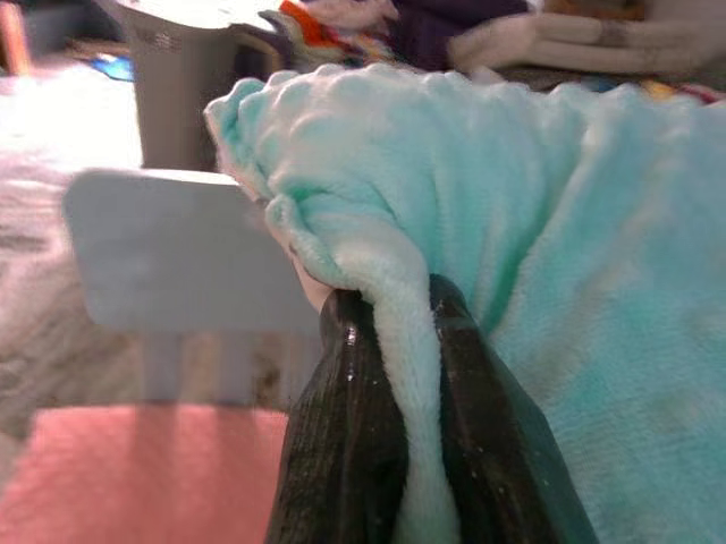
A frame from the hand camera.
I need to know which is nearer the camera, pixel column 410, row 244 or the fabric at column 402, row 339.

the fabric at column 402, row 339

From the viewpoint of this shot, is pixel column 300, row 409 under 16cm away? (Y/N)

Y

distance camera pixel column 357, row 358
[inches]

2.5in

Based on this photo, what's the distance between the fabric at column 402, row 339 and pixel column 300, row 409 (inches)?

0.7in

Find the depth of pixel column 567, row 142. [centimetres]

12.8cm

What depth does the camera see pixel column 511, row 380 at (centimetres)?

6.6cm

